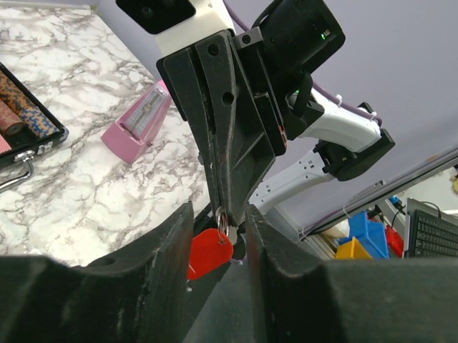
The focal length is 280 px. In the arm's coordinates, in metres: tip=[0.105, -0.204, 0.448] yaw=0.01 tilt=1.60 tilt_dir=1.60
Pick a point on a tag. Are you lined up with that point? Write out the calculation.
Tag: pixel (210, 251)
Going straight down, the gripper lands: below the image
Error right in the image ≈ 0.012 m
Error up in the image ≈ -0.011 m (as if seen from straight overhead; perspective puts the point's pixel above the landing spot)
Image right, in the arm's axes = (cos(yaw), sin(yaw)) = (cos(0.01), sin(0.01)) = (1.000, 0.010)
Image up, in the arm's axes = (-sin(yaw), cos(yaw)) = (-0.010, 1.000)
Move = error right · image right + error up · image up = 0.012 · (1.000, 0.010) + (-0.011) · (-0.010, 1.000) = (0.012, -0.011) m
New position = tip + move = (0.105, -0.204) + (0.012, -0.011) = (0.117, -0.215) m
Length of the move = √(0.012² + (-0.011)²) = 0.016 m
Lined up (within 0.02 m)? 0.016 < 0.02, so yes
